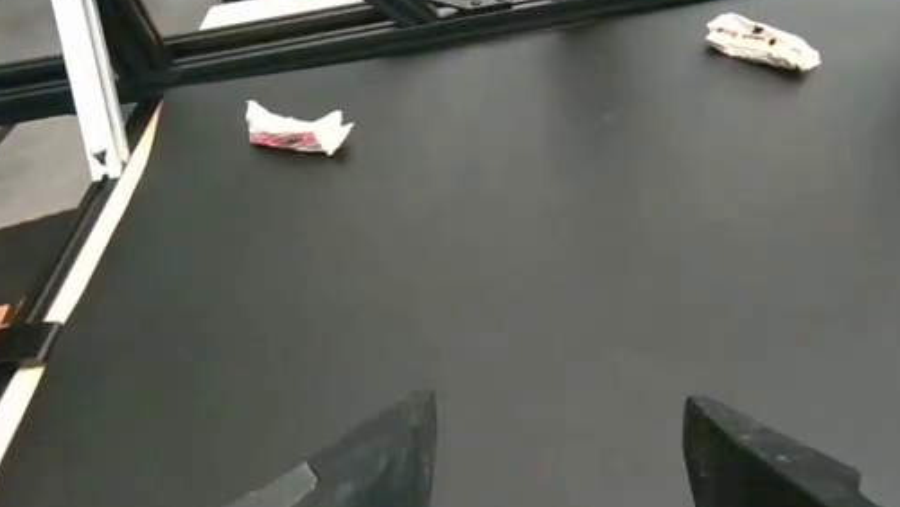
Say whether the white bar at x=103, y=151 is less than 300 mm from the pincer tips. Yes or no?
No
